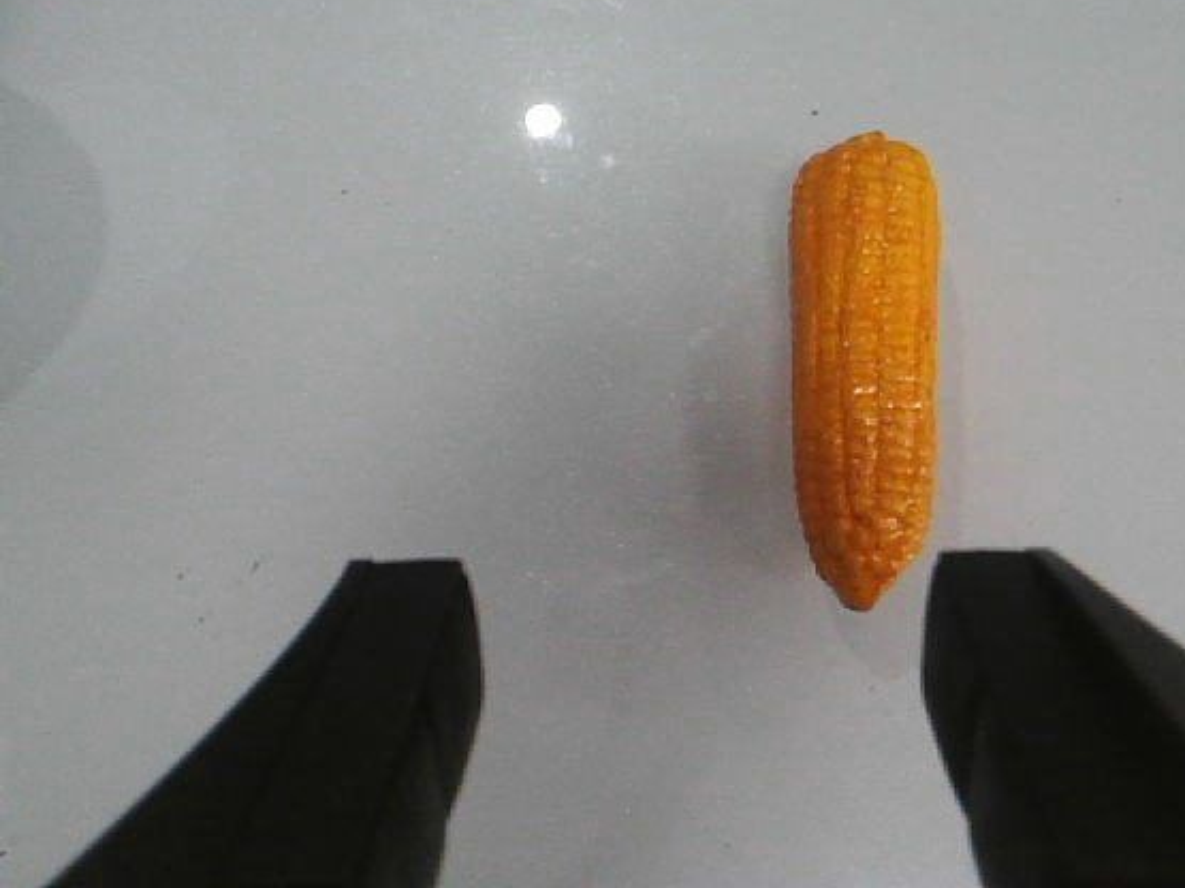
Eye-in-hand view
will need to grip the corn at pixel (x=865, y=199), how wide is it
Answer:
1.5 inches
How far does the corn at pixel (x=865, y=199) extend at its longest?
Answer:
5.3 inches
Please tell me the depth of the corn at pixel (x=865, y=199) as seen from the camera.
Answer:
11.7 inches
